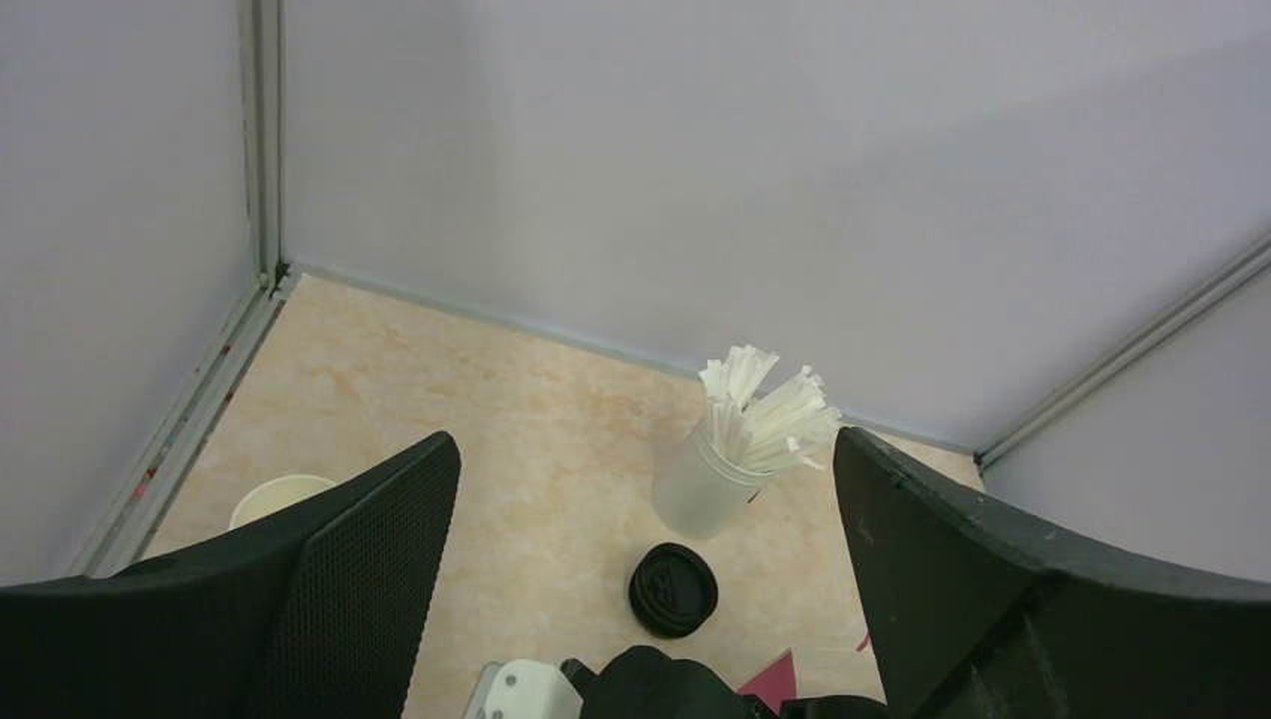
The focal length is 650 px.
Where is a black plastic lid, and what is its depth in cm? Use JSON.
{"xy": [673, 592], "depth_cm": 69.5}
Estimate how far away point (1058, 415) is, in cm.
106.1
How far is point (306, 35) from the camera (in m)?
0.65
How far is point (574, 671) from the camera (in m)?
0.41
